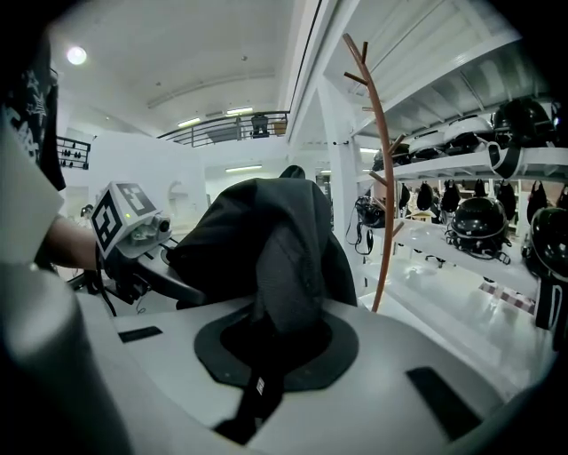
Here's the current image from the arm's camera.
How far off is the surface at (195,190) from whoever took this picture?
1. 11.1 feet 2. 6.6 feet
2

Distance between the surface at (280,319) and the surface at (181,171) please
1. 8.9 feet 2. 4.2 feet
1

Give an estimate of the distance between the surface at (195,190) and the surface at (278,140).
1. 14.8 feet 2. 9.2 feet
2

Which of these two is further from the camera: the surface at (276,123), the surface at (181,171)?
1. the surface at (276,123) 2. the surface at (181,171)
1

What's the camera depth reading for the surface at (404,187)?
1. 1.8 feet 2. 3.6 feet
2

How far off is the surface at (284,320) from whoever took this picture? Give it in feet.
0.2 feet

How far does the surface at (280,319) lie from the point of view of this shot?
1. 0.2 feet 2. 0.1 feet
1

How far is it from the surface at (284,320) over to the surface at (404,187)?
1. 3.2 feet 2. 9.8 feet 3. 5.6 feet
3

